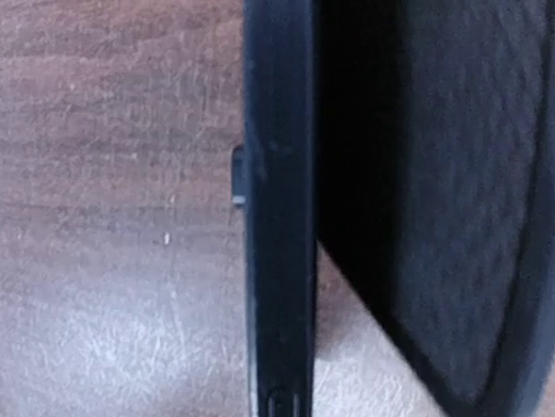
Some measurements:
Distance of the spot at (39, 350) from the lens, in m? 0.183 meters
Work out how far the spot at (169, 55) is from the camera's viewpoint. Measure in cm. 13.8 centimeters
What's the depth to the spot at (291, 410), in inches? 2.4 inches
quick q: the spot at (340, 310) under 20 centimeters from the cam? yes
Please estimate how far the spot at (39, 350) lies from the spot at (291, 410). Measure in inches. 6.3 inches
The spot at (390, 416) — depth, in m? 0.146 meters
